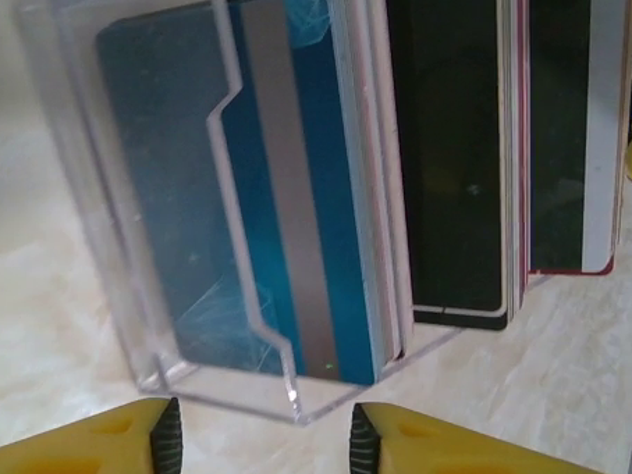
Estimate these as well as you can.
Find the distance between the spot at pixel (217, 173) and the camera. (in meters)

0.113 meters

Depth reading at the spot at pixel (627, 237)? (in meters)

0.452 meters

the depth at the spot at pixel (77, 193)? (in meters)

0.125 meters

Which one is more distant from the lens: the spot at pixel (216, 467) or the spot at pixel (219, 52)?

the spot at pixel (216, 467)

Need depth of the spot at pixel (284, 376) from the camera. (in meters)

0.131 meters

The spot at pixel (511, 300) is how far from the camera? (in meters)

0.139 meters

